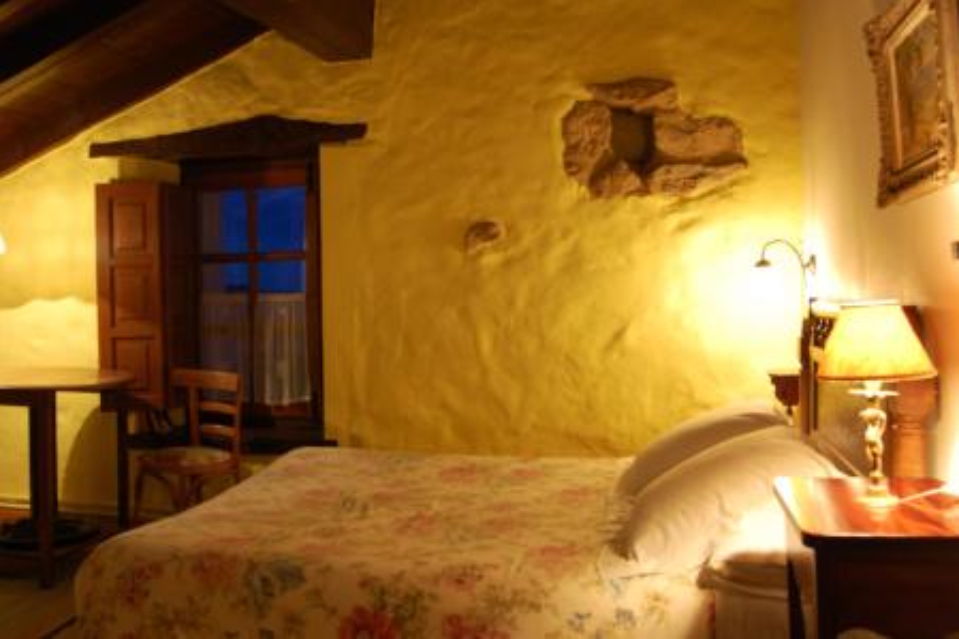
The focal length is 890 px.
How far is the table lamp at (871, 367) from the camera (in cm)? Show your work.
Endpoints: (828, 334), (893, 500)
Actual size ≈ 34.9 cm
Size in pixels = √((893 − 828)² + (500 − 334)²) = 178 px
Distance from the camera = focal length × actual size ÷ size in pixels = 890 × 34.9 ÷ 178 = 174.5 cm
